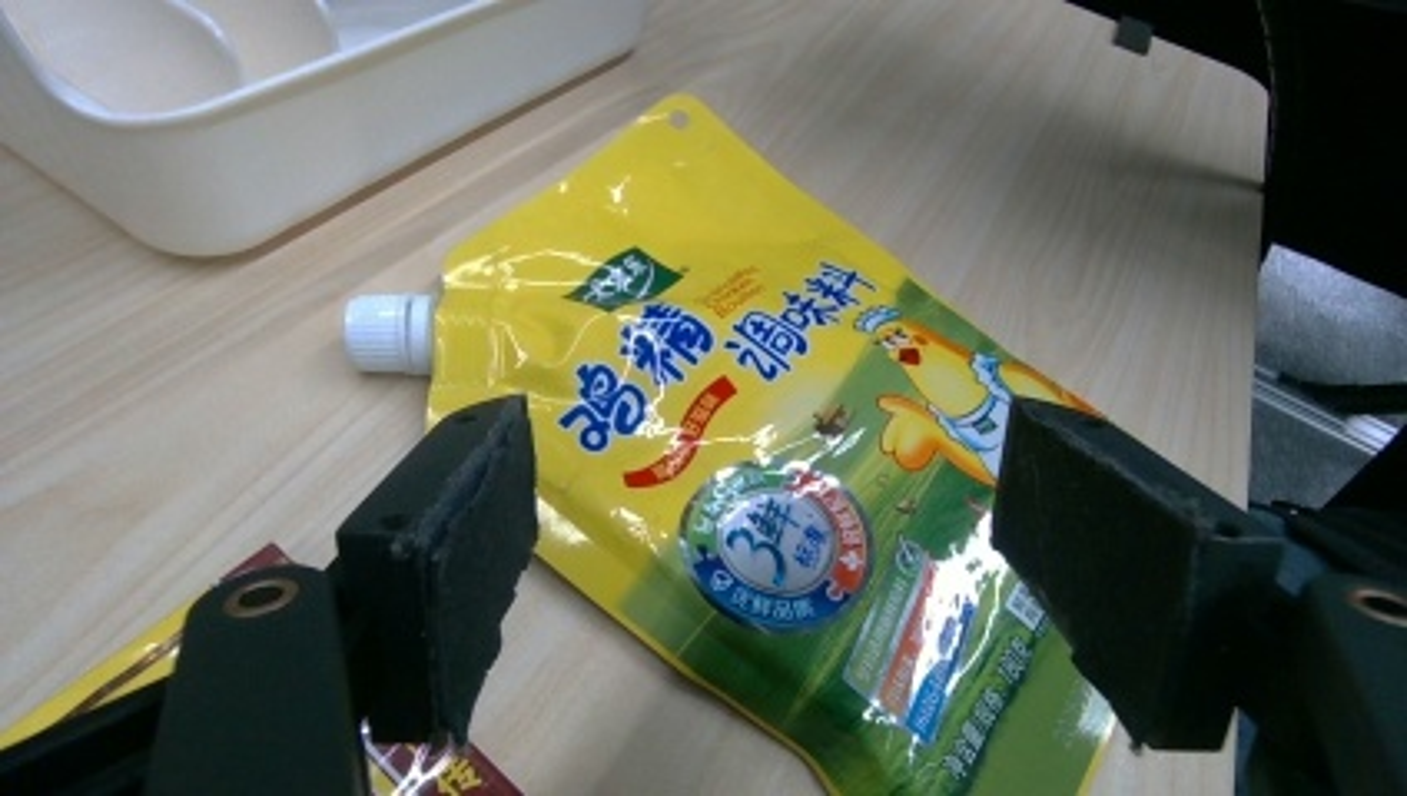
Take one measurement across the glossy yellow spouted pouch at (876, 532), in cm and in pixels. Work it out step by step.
True span ~ 20.1 cm
Endpoints: (490, 227), (1109, 717)
Apparent span = sqrt((1109 - 490)**2 + (717 - 227)**2) = 789 px
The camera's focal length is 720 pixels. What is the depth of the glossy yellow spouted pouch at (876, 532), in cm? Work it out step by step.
Distance from the camera = focal length * true span / apparent span = 720 * 20.1 / 789 = 18.3 cm
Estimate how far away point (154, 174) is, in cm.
17.3
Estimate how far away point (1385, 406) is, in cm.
119.8
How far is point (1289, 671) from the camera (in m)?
0.06
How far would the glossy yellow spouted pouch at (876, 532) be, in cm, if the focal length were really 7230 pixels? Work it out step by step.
Distance from the camera = focal length * true span / apparent span = 7230 * 20.1 / 789 = 184.2 cm
